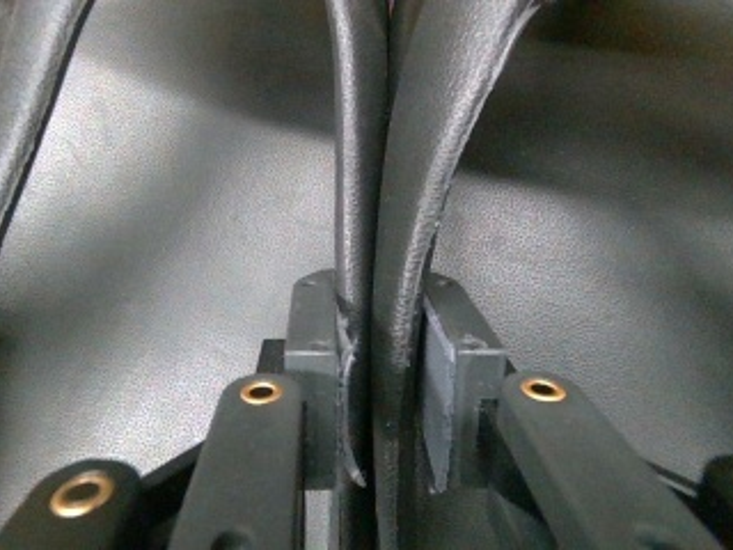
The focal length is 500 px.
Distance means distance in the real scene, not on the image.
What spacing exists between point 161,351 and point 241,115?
67 mm

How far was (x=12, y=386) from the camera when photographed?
5.28 inches

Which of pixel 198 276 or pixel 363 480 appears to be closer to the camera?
pixel 363 480

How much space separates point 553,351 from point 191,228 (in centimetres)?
9.8

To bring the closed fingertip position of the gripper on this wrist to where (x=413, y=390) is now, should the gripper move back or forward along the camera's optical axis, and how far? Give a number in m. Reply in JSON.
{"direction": "back", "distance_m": 0.023}

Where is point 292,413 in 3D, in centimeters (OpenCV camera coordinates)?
(-1.0, 1.8, 6.4)

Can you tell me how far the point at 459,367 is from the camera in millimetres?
75

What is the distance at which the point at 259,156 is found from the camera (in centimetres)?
13.1

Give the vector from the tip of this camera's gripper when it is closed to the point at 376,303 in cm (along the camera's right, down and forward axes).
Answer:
(0.1, -0.3, -2.2)

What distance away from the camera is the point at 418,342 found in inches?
3.49

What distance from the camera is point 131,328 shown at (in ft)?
0.442

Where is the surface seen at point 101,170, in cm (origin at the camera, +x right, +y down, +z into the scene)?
(-7.5, -2.9, 13.5)

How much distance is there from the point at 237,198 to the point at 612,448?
105 mm

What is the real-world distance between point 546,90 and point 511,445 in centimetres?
8.7

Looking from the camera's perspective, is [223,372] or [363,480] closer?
[363,480]

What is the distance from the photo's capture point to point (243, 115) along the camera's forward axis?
0.130m

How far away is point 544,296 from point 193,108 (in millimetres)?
103

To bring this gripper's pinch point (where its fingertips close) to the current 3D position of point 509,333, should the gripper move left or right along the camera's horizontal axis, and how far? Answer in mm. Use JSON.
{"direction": "right", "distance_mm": 32}

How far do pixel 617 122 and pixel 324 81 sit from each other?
0.070 metres

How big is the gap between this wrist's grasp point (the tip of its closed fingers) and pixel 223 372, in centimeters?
4.3

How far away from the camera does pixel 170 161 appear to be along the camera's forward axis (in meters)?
0.134

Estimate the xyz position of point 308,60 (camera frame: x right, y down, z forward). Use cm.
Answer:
(-1.5, -5.3, 12.1)

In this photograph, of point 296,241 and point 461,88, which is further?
point 296,241

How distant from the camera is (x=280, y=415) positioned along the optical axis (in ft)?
0.209

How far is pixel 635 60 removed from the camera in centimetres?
11.3
